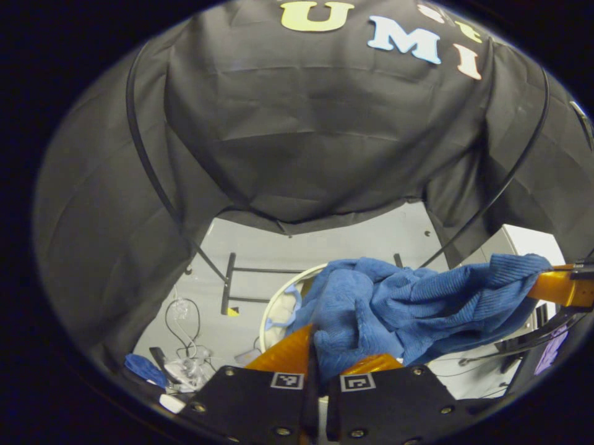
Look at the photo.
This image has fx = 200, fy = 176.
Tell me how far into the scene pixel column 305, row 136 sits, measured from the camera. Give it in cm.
76.2 centimetres.
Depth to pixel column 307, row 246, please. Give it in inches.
38.3 inches.
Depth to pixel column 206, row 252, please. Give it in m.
0.912 metres.
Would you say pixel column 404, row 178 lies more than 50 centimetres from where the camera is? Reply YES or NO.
YES.
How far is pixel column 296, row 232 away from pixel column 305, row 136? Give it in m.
0.532 metres.
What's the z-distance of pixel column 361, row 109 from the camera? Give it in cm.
66.1 centimetres.
